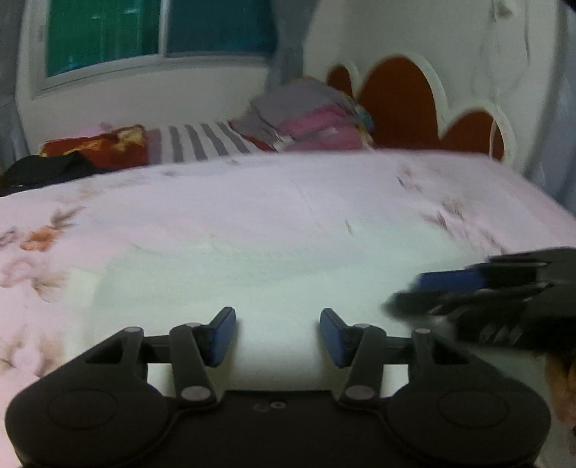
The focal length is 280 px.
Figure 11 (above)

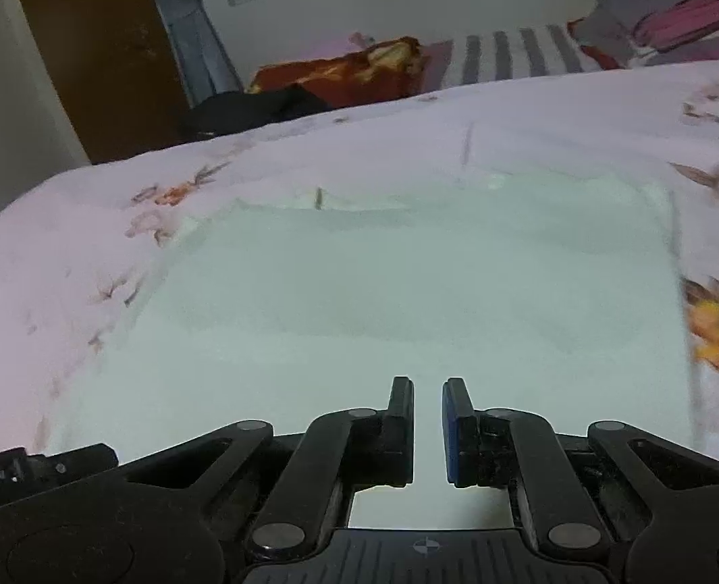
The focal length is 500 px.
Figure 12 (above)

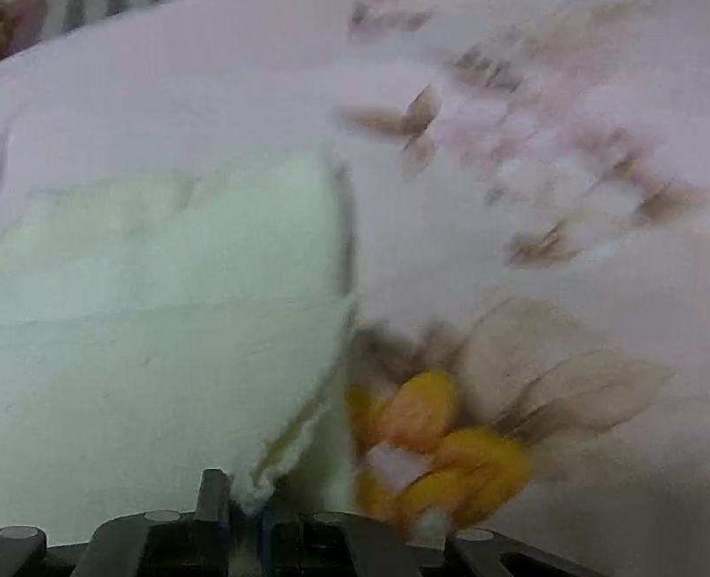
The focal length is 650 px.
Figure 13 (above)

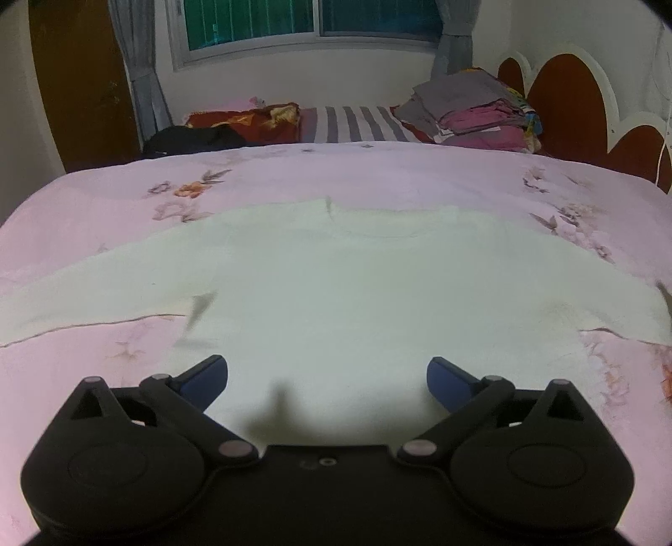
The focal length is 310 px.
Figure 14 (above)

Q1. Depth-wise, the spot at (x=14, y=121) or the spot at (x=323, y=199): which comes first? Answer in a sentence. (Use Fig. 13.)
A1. When the spot at (x=14, y=121) and the spot at (x=323, y=199) are compared by distance to the camera, the closer is the spot at (x=323, y=199).

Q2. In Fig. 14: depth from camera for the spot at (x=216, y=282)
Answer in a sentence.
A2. The spot at (x=216, y=282) sits 0.28 metres from the camera.

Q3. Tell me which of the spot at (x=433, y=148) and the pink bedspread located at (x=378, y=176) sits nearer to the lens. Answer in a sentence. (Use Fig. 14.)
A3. Of the spot at (x=433, y=148) and the pink bedspread located at (x=378, y=176), the one in front from the camera's view is the pink bedspread located at (x=378, y=176).

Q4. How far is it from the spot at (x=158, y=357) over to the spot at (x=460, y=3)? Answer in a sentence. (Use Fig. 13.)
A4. Taking depth into account, the spot at (x=158, y=357) and the spot at (x=460, y=3) are 0.29 metres apart.

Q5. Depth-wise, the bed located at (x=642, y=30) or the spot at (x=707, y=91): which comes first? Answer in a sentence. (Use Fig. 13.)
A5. Of the bed located at (x=642, y=30) and the spot at (x=707, y=91), the shallower in depth is the spot at (x=707, y=91).

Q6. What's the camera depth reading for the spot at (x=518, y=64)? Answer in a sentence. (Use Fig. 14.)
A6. From where the picture was taken, the spot at (x=518, y=64) is about 1.19 metres away.

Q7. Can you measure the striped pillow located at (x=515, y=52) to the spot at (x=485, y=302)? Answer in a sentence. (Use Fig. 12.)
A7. The spot at (x=485, y=302) lies at a distance from the striped pillow located at (x=515, y=52) of about 1.44 metres.

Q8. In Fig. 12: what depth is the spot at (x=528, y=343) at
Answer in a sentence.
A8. Seen from the camera, the spot at (x=528, y=343) lies at a depth of 0.24 metres.

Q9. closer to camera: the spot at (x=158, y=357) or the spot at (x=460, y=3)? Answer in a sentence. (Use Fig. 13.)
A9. Between the spot at (x=158, y=357) and the spot at (x=460, y=3), the one closer to the camera is the spot at (x=158, y=357).

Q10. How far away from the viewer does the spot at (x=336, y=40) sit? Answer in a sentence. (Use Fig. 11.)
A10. The distance from the camera to the spot at (x=336, y=40) is 1.65 metres.

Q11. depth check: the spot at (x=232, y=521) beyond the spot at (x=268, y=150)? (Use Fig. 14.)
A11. nope

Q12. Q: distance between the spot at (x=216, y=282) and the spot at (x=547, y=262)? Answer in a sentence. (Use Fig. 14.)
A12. Taking depth into account, the spot at (x=216, y=282) and the spot at (x=547, y=262) are 0.36 metres apart.

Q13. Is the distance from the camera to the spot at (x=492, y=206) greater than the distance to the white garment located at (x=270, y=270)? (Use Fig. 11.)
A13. yep

